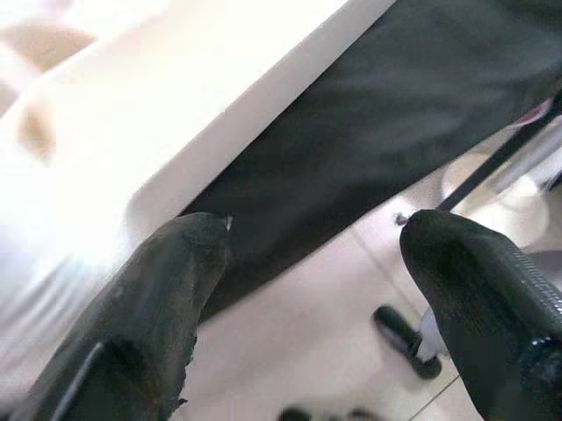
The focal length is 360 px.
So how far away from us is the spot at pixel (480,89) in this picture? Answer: 220 mm or so.
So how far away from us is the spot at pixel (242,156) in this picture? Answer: 192 mm or so.
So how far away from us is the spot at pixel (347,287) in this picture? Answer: 849 mm or so.
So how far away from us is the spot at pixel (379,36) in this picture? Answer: 233 mm or so.
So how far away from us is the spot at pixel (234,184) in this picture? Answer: 185 mm or so.
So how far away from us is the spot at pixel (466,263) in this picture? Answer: 71 mm or so.
